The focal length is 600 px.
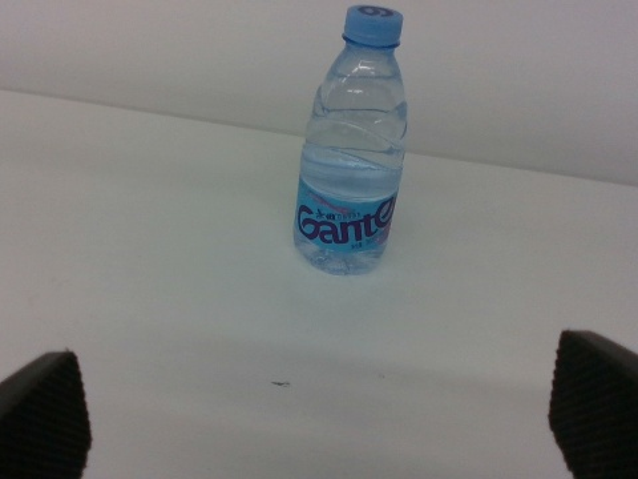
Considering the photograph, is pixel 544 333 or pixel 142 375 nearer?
pixel 142 375

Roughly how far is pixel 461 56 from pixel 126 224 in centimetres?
35.0

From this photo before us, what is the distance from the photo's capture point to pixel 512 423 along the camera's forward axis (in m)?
0.316

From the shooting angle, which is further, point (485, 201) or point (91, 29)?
point (91, 29)

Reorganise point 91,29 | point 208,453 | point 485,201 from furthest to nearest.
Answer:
1. point 91,29
2. point 485,201
3. point 208,453

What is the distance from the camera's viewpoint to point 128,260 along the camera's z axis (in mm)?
383

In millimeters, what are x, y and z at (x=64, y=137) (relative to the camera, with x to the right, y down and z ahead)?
(-221, -89, 515)

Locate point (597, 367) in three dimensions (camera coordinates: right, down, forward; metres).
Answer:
(0.047, 0.022, 0.104)

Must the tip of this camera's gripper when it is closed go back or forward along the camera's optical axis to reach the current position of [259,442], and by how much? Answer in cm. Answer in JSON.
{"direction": "forward", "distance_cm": 16.4}

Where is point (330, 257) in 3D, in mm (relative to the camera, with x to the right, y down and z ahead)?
(7, 11, 381)

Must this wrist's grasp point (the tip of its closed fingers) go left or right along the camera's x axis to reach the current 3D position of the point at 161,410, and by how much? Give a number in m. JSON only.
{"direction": "left", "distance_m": 0.078}

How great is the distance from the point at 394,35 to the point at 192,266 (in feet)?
0.617

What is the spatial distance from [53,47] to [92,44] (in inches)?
1.62

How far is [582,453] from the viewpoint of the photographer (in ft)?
0.352

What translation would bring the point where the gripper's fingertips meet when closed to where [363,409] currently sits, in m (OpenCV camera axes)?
(0.021, 0.054, 0.190)

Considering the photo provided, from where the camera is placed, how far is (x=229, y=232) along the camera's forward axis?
1.395 ft

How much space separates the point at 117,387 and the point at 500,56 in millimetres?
456

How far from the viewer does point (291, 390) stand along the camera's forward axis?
1.024 feet

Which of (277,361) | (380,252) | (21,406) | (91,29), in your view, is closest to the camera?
(21,406)

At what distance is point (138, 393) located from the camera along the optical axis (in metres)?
0.297

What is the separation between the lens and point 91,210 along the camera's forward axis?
426mm

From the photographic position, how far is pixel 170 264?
38.7 cm

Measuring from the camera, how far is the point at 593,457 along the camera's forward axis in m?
0.103

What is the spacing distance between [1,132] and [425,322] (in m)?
0.394

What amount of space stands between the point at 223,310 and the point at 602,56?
0.432m

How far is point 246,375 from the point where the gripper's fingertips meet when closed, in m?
0.205

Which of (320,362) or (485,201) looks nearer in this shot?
(320,362)
